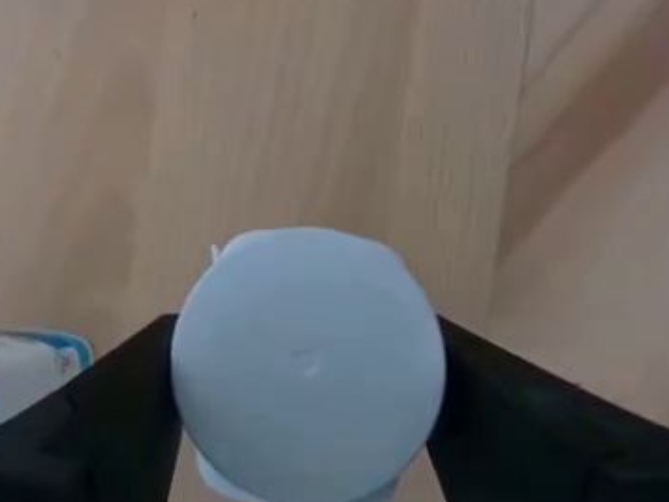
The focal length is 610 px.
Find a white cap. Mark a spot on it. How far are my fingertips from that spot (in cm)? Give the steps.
Where the fingertips would meet: pixel (304, 348), depth: about 11.0 cm
White cap: pixel (309, 346), depth: about 8.3 cm
Ahead = object depth - fingertip depth = 8.3 - 11.0 = -2.7 cm
Right of the fingertips: about -0.2 cm
Down from the fingertips: about -0.5 cm
Straight-line distance = sqrt(ahead^2 + right^2 + down^2) = sqrt((-2.7)^2 + (-0.2)^2 + (-0.5)^2) = 2.8 cm
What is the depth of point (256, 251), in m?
0.087
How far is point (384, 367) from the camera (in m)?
0.083
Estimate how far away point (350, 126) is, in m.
0.188
